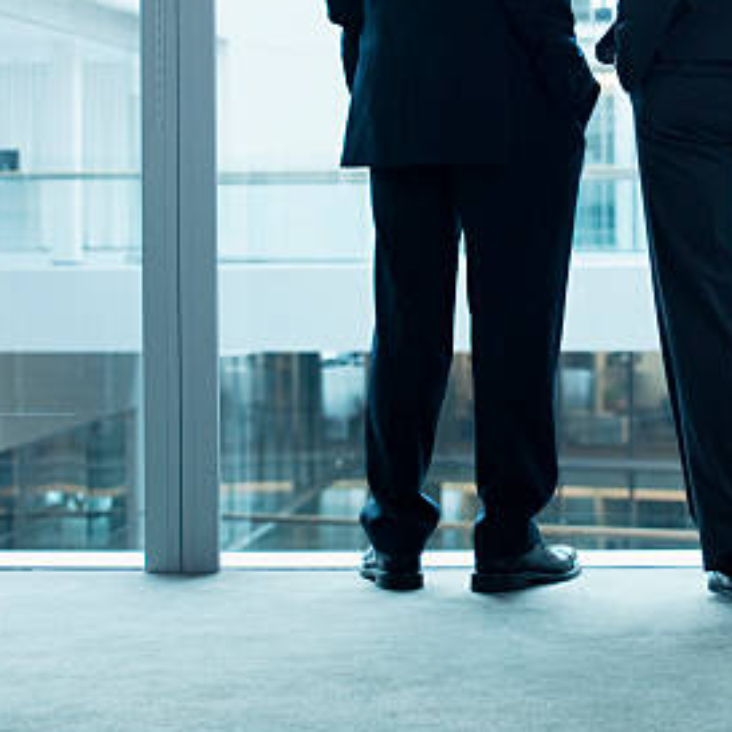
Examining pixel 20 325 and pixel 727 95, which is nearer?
pixel 727 95

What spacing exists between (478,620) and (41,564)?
0.95 m

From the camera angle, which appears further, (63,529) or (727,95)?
(63,529)

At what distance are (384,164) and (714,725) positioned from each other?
44.5 inches

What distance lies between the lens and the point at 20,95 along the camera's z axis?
347cm

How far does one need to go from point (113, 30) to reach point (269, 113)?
321 millimetres

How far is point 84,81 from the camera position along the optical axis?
135 inches

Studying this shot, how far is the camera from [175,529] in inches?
135

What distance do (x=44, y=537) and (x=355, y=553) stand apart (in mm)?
581

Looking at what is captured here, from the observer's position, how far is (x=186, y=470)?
11.2 feet

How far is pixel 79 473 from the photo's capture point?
3.51m

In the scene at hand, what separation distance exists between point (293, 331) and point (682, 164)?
2.76 ft

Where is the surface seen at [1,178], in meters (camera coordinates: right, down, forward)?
(-0.68, -0.35, 3.48)

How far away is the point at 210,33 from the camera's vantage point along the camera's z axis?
3360 millimetres

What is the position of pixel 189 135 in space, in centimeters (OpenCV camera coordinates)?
(-32, -41, 337)

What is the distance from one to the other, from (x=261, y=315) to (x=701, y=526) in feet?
2.96

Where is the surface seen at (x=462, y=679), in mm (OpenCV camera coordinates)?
(129, 417, 2563)

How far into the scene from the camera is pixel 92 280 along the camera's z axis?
3.49 metres

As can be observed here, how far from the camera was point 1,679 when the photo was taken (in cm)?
260

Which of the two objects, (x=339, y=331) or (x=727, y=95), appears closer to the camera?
(x=727, y=95)

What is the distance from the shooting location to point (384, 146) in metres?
3.04
